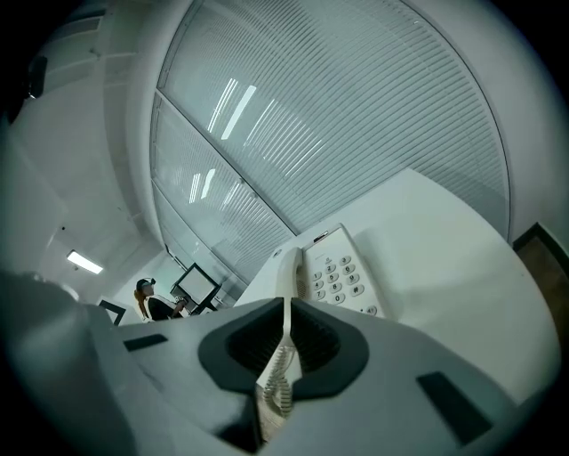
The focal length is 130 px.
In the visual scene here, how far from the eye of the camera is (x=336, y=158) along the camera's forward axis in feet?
1.577

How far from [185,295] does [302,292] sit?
208.7 cm

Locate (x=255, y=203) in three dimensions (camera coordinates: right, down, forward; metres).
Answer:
(-0.178, -0.146, 0.782)

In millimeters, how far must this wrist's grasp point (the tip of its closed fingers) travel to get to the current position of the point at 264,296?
408

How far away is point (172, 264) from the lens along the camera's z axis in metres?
3.843

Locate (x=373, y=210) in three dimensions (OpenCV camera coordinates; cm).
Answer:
(27.1, -5.3, 36.7)

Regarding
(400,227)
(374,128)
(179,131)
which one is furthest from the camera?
(179,131)

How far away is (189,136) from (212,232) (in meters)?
0.860

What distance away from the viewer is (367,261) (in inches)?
9.82

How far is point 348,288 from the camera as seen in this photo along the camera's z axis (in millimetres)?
171

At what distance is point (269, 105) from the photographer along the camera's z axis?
45.6cm

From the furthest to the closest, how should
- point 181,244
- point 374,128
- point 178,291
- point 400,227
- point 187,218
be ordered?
point 181,244, point 178,291, point 187,218, point 374,128, point 400,227

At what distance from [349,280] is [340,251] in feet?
0.200

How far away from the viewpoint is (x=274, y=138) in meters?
0.539

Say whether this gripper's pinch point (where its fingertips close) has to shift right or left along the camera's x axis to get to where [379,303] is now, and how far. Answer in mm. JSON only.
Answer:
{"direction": "right", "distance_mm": 118}

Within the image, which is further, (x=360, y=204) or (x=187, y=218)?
(x=187, y=218)

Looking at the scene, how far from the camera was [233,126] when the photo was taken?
0.573 m

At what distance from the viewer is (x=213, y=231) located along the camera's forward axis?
1209 mm

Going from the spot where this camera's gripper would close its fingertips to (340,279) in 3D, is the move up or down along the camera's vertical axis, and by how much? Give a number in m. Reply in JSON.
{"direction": "down", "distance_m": 0.025}

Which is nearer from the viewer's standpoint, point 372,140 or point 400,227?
point 400,227

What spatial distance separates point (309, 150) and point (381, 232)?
0.425 m

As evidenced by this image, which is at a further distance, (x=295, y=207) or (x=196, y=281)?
(x=196, y=281)

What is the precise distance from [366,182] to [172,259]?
5.734 m

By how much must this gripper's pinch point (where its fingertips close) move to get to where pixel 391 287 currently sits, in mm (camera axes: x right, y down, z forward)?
(171, 38, 59)

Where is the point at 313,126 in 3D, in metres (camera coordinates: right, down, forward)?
(0.109, -0.396, 0.448)

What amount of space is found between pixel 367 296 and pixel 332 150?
515 mm

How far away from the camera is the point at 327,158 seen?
0.498 m
